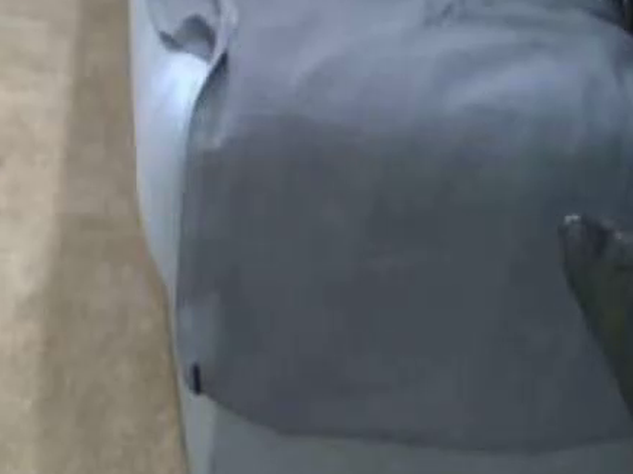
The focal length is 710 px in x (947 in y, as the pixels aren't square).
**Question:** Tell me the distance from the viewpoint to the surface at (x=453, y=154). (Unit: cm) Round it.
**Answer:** 43 centimeters.

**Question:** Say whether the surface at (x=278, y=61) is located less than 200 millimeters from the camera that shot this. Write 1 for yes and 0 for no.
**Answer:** 0

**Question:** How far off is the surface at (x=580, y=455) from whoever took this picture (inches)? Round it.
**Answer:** 24 inches.

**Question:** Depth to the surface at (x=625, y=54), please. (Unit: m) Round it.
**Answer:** 0.56 meters.

